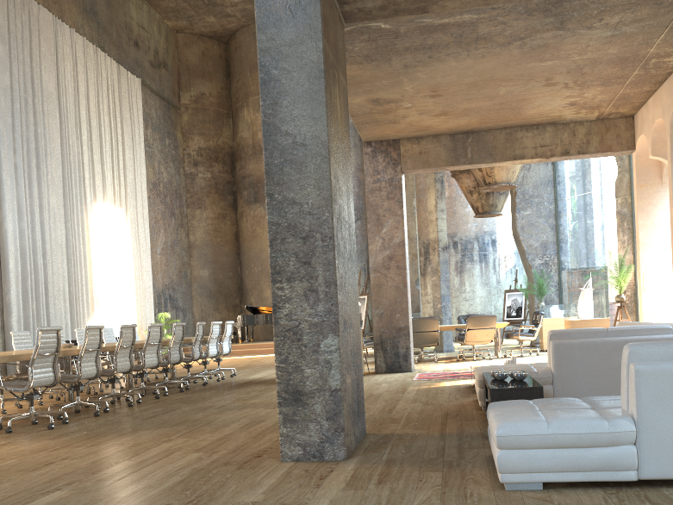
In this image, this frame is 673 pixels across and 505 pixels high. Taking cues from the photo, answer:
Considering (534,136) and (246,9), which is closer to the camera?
(534,136)

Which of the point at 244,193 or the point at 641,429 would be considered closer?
the point at 641,429

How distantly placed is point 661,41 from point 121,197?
16132 millimetres

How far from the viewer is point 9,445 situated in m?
6.32

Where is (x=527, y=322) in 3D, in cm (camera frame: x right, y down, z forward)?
(669, 246, 2650)

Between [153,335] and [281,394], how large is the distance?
5.68 metres

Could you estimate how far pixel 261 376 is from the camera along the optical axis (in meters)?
13.5

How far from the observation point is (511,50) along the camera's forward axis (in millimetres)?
8894

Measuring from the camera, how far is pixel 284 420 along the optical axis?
194 inches

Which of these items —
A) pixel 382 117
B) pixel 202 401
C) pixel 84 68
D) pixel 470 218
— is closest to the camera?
pixel 202 401

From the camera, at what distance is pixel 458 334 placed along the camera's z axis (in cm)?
1610

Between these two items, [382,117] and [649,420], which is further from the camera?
[382,117]

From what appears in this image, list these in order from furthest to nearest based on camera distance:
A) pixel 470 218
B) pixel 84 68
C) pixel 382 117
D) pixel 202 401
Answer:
pixel 470 218, pixel 84 68, pixel 382 117, pixel 202 401

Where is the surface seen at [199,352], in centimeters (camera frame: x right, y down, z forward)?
(-224, 164, 1225)

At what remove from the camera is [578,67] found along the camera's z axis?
966 cm

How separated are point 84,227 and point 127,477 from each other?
15653 mm

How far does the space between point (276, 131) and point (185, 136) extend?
2358cm

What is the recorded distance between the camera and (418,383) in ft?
33.5

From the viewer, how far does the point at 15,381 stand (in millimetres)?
7707

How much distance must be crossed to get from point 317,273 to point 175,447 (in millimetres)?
1938

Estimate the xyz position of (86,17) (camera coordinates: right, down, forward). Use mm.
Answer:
(-6719, -6254, 21106)

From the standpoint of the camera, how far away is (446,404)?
765 cm

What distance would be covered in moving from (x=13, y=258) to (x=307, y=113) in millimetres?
12906
